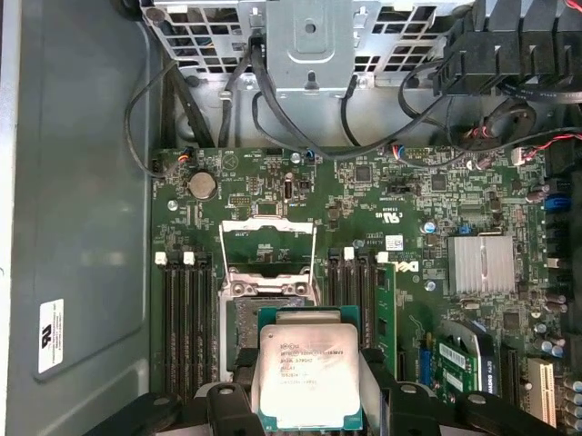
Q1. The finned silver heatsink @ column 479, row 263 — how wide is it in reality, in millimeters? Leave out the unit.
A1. 47

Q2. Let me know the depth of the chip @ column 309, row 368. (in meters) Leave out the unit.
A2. 0.154

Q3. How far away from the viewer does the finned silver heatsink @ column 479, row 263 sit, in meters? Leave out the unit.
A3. 0.262

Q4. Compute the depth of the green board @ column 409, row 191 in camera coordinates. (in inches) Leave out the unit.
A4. 10.5

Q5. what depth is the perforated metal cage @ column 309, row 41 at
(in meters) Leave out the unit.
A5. 0.199

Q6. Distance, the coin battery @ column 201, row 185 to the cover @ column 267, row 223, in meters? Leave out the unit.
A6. 0.058

